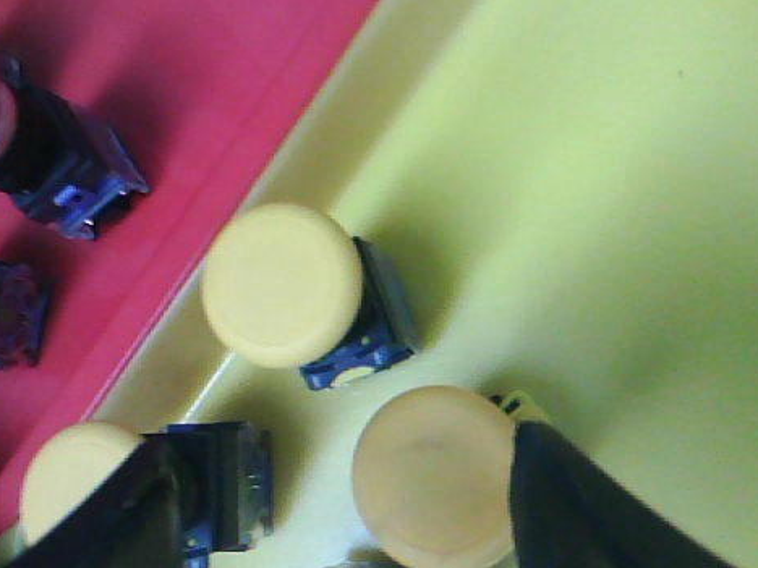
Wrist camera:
Question: Move the end effector until it points at the yellow button near x=281, y=292 — how far in each direction, sideways and vertical?
Answer: 1.6 cm left, 0.4 cm up.

Question: Is the gap between the fingertips and the red tray near x=195, y=28 smaller than 30 cm? Write 1 for yes and 0 for no.
Answer: 1

Question: Sideways move to line up with the yellow tray near x=587, y=127, please.
Answer: 7.2 cm right.

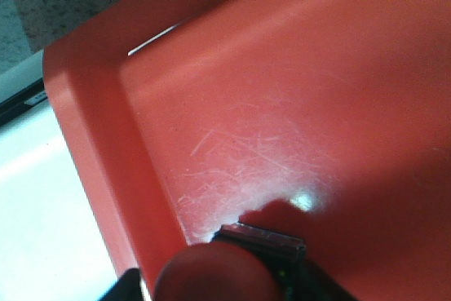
Question: Move the end effector until it points at the red tray near x=316, y=120 — how far in each direction, sideways and vertical?
Answer: 4.1 cm right, 3.6 cm up.

